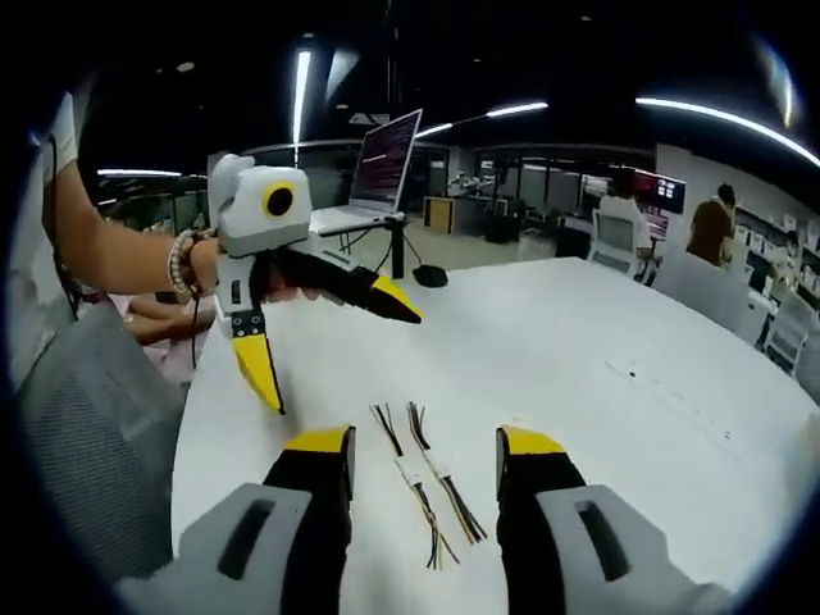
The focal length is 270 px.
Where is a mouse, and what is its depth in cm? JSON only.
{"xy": [431, 276], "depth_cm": 60.3}
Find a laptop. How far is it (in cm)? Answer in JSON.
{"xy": [382, 163], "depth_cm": 60.2}
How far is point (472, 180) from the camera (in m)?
4.770
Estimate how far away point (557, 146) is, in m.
3.961
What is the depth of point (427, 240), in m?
4.247
